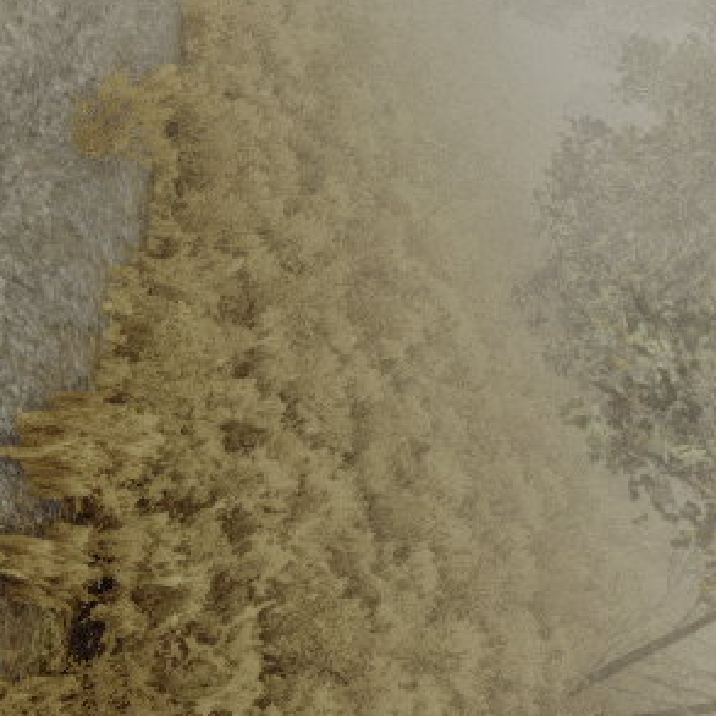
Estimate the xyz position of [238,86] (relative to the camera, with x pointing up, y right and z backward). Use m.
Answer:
(3.30, -1.46, -9.09)

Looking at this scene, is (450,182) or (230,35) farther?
(450,182)

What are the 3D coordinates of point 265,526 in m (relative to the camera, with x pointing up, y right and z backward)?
(-1.26, -0.75, -6.11)

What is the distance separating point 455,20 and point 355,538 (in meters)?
22.7

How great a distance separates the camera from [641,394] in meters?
9.63

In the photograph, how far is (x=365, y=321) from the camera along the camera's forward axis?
31.2 feet

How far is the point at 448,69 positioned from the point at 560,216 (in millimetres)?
4979

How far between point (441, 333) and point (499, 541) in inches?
114

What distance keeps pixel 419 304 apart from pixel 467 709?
4.69 m

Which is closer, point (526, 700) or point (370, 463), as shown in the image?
point (370, 463)

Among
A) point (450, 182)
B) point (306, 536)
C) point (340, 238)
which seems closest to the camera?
point (306, 536)

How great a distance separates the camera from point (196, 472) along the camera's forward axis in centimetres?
583

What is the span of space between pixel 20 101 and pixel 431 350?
6.70 meters

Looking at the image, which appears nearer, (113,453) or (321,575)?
(113,453)

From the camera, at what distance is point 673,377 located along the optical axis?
359 inches

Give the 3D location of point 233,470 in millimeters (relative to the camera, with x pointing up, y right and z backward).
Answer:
(-861, -1011, -6175)

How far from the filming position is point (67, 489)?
4011 millimetres

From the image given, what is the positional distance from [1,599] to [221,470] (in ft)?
7.79

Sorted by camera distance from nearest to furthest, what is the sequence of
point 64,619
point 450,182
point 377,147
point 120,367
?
point 64,619 < point 120,367 < point 377,147 < point 450,182

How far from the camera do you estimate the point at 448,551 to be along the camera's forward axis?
8.52 metres

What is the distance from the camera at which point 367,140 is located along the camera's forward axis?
40.7 ft

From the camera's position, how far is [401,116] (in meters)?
14.4

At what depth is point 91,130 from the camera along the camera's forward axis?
209 inches
